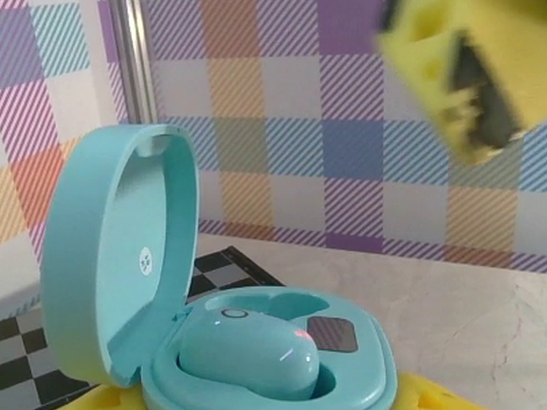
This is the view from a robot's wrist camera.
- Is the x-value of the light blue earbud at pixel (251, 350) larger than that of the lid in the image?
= yes
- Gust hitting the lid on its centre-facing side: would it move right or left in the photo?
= left
